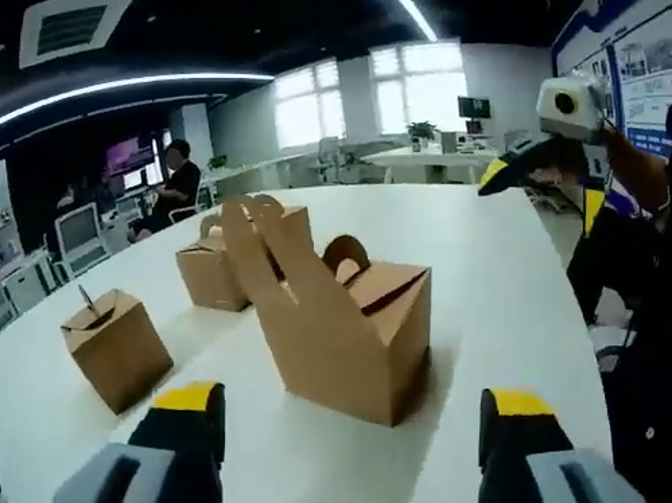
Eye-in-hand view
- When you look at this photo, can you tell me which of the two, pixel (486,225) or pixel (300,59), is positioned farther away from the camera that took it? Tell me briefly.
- Pixel (300,59), by depth.
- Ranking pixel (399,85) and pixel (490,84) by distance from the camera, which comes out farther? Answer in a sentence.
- Pixel (399,85) is further.
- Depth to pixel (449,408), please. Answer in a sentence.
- It's roughly 0.17 metres from the lens.
